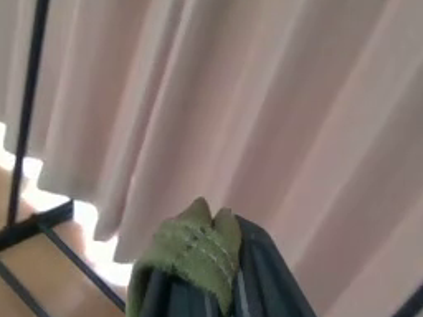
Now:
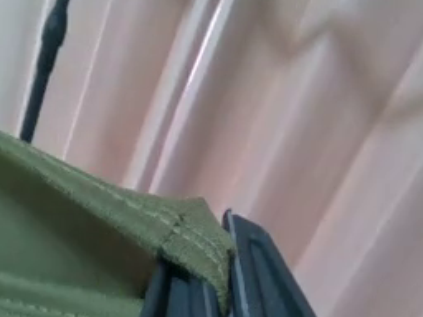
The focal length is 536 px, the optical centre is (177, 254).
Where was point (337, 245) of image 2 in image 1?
[391, 54]
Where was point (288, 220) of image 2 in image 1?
[338, 31]
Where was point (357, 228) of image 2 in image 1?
[413, 33]
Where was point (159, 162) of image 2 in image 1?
out of view
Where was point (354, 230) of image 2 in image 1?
[410, 36]
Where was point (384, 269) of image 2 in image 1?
out of view
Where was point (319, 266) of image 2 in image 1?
[370, 81]
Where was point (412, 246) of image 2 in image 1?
out of view
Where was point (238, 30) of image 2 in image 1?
out of view
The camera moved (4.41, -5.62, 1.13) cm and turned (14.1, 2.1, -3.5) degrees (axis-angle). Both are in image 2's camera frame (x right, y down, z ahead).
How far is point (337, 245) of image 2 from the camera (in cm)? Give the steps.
In image 1: (391, 54)
Lens distortion: small
Corrected for the turn = (391, 54) rotated by (-14.1, -2.1, 3.5) degrees = (365, 207)
Shift in y = 207 - 245 = -38 px
Pixels from centre = 207 - 254 = -47 px
Depth = (focal length * move down - pixels from centre * move ahead) / shift = (536 * (-5.62) - (-47) * 1.13) / (-38) = (-3012.32 - (-53.11)) / (-38) = -2959.21 / (-38) = 77.9 cm
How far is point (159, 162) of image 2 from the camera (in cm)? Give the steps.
In image 1: out of view, so can't triangulate
Estimated depth ≈ 90.4 cm
